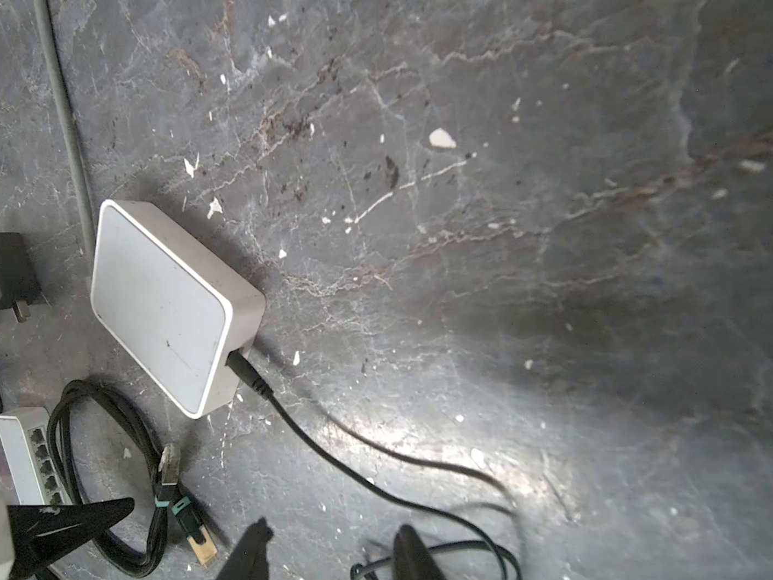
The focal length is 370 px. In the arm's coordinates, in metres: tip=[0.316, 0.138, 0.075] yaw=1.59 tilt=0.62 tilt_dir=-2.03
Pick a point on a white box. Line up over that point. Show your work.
White box: at (169, 303)
Spot straight below the gripper: (414, 436)
Gap right in the picture ≈ -0.115 m
Gap up in the picture ≈ 0.045 m
Picture right, in the arm's axes = (cos(yaw), sin(yaw)) = (cos(1.59), sin(1.59)) = (-0.019, 1.000)
Picture up, in the arm's axes = (-sin(yaw), cos(yaw)) = (-1.000, -0.019)
Move = gap right × picture right + gap up × picture up = -0.115 × (-0.019, 1.000) + 0.045 × (-1.000, -0.019) = (-0.043, -0.116) m
Target = tip + move = (0.316, 0.138) + (-0.043, -0.116) = (0.273, 0.022) m
Distance to move = √((-0.043)² + (-0.116)²) = 0.124 m
Lined up to begin with (within 0.02 m)? 0.124 ≥ 0.02, so no
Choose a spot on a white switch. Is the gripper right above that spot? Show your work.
White switch: at (28, 456)
Spot straight below the gripper: (414, 436)
Gap right in the picture ≈ -0.350 m
Gap up in the picture ≈ -0.100 m
Picture right, in the arm's axes = (cos(yaw), sin(yaw)) = (cos(1.59), sin(1.59)) = (-0.019, 1.000)
Picture up, in the arm's axes = (-sin(yaw), cos(yaw)) = (-1.000, -0.019)
Move = gap right × picture right + gap up × picture up = -0.350 × (-0.019, 1.000) + (-0.100) × (-1.000, -0.019) = (0.107, -0.348) m
Target = tip + move = (0.316, 0.138) + (0.107, -0.348) = (0.423, -0.210) m
Distance to move = √(0.107² + (-0.348)²) = 0.364 m
Lined up (within 0.02 m)? 0.364 ≥ 0.02, so no
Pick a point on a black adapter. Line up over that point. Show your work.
Black adapter: at (7, 274)
Spot straight below the gripper: (414, 436)
Gap right in the picture ≈ -0.325 m
Gap up in the picture ≈ 0.053 m
Picture right, in the arm's axes = (cos(yaw), sin(yaw)) = (cos(1.59), sin(1.59)) = (-0.019, 1.000)
Picture up, in the arm's axes = (-sin(yaw), cos(yaw)) = (-1.000, -0.019)
Move = gap right × picture right + gap up × picture up = -0.325 × (-0.019, 1.000) + 0.053 × (-1.000, -0.019) = (-0.047, -0.326) m
Target = tip + move = (0.316, 0.138) + (-0.047, -0.326) = (0.269, -0.188) m
Distance to move = √((-0.047)² + (-0.326)²) = 0.329 m
Lined up to begin with (within 0.02 m)? 0.329 ≥ 0.02, so no
